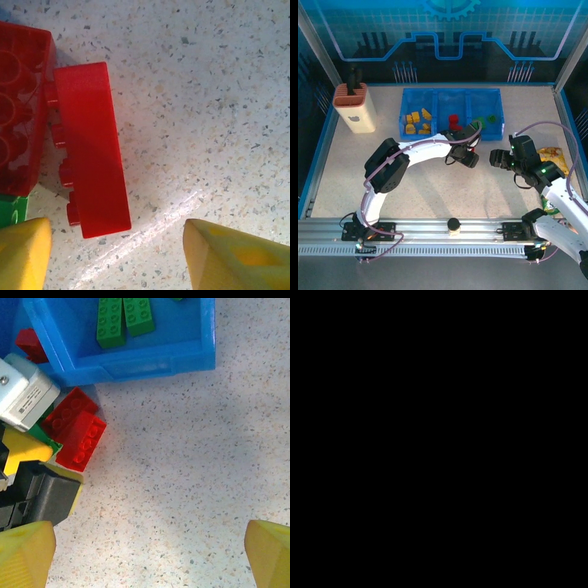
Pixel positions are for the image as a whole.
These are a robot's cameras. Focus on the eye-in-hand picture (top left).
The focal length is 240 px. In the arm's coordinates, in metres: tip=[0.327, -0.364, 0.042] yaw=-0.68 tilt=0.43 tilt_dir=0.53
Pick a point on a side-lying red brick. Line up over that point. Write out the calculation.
Side-lying red brick: at (90, 145)
Spot straight below the gripper: (116, 231)
Gap right in the image ≈ -0.010 m
Gap up in the image ≈ 0.034 m
Image right, in the arm's axes = (cos(yaw), sin(yaw)) = (cos(-0.68), sin(-0.68)) = (0.778, -0.629)
Image up, in the arm's axes = (-sin(yaw), cos(yaw)) = (0.629, 0.778)
Move = gap right · image right + gap up · image up = -0.010 · (0.778, -0.629) + 0.034 · (0.629, 0.778) = (0.014, 0.033) m
Goal = tip + move = (0.327, -0.364) + (0.014, 0.033) = (0.341, -0.331) m
Length of the move = √(0.014² + 0.033²) = 0.036 m
Lined up before moving (within 0.02 m)? 0.036 ≥ 0.02, so no
